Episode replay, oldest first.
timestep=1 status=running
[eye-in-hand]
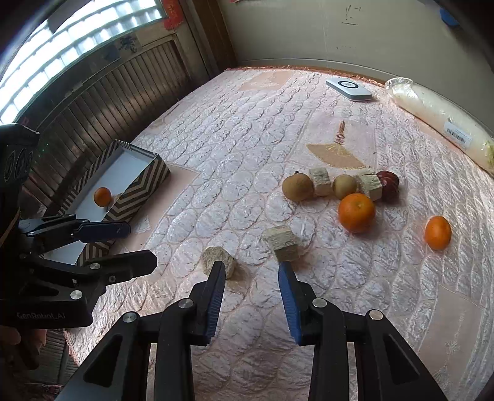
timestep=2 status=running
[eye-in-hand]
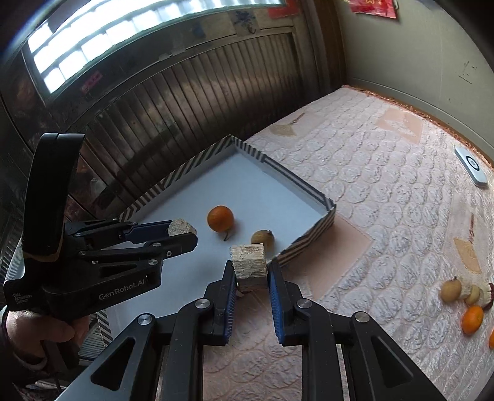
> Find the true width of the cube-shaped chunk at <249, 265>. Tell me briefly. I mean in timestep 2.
About 0.019 metres, judging by the image.
